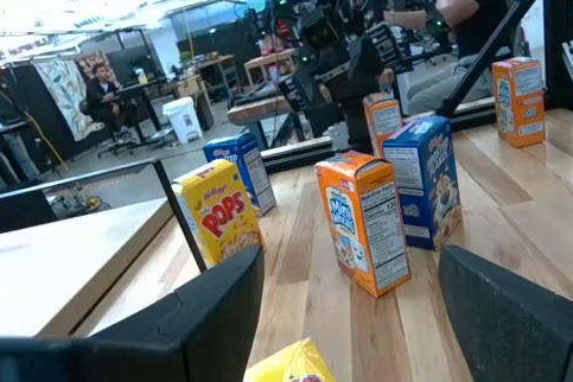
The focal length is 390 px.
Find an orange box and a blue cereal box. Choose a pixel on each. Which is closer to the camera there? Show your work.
Orange box: at (357, 176), depth ≈ 31.6 cm
Blue cereal box: at (418, 150), depth ≈ 35.7 cm
Comparison: 31.6 < 35.7
Closer: orange box
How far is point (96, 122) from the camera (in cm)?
426.7
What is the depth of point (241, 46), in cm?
445.4
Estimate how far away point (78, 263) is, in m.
0.234
